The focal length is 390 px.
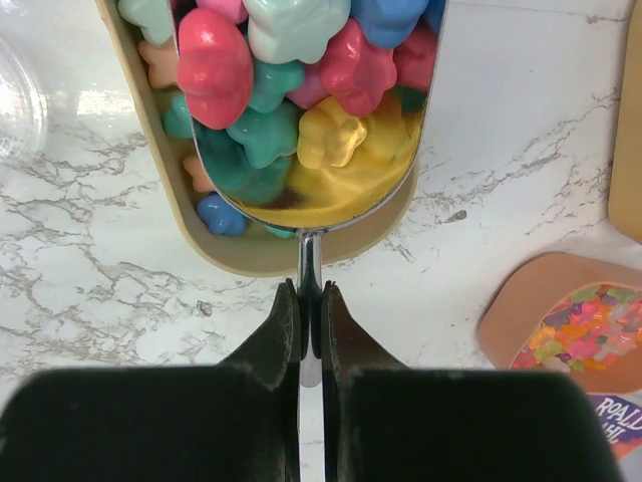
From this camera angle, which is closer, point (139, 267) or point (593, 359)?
point (139, 267)

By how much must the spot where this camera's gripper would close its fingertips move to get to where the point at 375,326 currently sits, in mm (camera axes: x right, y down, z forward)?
(41, 38, 124)

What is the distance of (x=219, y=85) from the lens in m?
0.080

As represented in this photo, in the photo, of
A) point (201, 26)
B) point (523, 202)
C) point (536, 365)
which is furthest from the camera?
point (536, 365)

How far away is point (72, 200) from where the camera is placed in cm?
17.9

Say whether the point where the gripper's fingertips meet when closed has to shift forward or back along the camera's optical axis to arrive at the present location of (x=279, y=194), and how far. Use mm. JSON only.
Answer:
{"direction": "back", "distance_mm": 26}

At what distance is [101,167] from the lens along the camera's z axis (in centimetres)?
17.5

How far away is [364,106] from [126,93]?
11.4cm

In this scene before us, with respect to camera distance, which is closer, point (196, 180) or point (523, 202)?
point (196, 180)

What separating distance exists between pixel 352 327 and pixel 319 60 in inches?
2.64

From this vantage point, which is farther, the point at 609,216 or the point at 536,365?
the point at 536,365

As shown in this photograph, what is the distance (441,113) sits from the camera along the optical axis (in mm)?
206

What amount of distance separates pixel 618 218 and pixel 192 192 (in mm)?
275

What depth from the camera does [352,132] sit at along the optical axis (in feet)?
0.367

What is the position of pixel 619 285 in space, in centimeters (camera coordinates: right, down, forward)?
(19.4, 2.8, 25.0)

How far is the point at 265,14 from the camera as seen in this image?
0.252 feet

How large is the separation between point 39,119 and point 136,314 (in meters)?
0.109

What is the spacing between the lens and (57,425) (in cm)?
3.2

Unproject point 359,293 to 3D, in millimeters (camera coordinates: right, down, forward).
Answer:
(26, 33, 254)

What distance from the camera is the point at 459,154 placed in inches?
8.73

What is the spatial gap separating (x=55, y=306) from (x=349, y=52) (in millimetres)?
199

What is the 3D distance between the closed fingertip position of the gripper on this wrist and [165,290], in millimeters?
106

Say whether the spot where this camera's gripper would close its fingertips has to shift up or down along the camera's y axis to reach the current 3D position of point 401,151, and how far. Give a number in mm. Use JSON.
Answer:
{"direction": "up", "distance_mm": 48}

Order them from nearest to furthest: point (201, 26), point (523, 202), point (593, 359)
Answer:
point (201, 26) → point (523, 202) → point (593, 359)

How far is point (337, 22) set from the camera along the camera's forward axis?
3.29 inches

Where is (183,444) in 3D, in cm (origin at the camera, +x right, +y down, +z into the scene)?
(-1.1, 1.6, 3.1)

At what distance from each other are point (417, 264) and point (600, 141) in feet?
0.451
